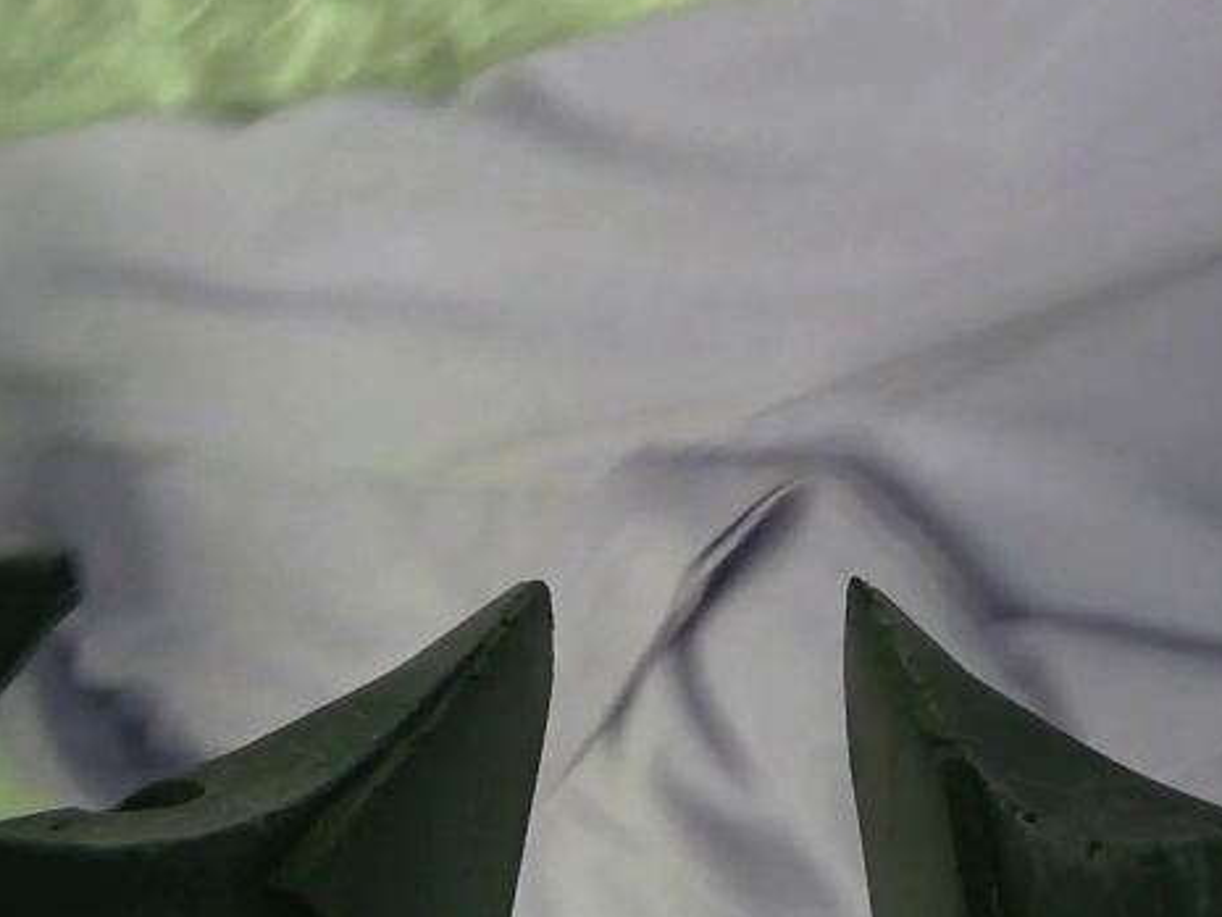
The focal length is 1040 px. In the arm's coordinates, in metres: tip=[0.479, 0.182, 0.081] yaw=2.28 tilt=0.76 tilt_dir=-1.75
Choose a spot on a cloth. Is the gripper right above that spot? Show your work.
Cloth: at (1057, 271)
Where the gripper would land: (871, 490)
Error right in the image ≈ 0.032 m
Error up in the image ≈ 0.044 m
Image right, in the arm's axes = (cos(yaw), sin(yaw)) = (cos(2.28), sin(2.28)) = (-0.651, 0.759)
Image up, in the arm's axes = (-sin(yaw), cos(yaw)) = (-0.759, -0.651)
Move = error right * image right + error up * image up = 0.032 * (-0.651, 0.759) + 0.044 * (-0.759, -0.651) = (-0.054, -0.004) m
Goal = tip + move = (0.479, 0.182) + (-0.054, -0.004) = (0.425, 0.178) m
Distance to move = sqrt((-0.054)^2 + (-0.004)^2) = 0.054 m
Lined up (within 0.02 m)? 0.054 >= 0.02, so no
